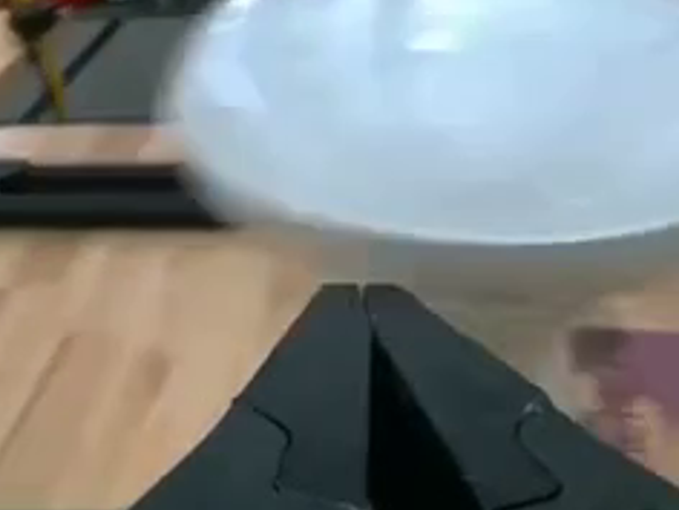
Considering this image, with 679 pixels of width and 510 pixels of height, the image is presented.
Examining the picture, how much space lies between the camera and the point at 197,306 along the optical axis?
61.8 centimetres

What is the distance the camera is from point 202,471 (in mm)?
65

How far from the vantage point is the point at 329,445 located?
6.9 cm

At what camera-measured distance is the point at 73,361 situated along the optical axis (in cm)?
57.2

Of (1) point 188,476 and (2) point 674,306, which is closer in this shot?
(1) point 188,476

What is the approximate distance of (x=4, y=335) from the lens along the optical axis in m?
0.60

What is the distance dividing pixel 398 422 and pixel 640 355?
0.48 m

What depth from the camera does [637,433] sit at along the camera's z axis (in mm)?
486

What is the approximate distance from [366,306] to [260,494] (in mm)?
39

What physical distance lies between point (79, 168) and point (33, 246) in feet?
0.27

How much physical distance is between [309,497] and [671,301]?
21.73 inches

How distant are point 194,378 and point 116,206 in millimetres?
195

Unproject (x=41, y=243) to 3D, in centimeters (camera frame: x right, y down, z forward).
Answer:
(-22.6, -0.9, 69.6)

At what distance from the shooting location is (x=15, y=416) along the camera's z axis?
53.4cm

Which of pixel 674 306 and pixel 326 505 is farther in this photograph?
pixel 674 306

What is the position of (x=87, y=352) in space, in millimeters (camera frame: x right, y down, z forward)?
(-158, 61, 580)

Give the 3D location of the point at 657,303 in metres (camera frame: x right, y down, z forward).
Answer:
(0.191, 0.028, 0.577)

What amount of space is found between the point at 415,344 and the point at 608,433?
1.395 feet

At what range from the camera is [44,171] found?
0.74 m

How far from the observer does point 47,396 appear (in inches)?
21.54
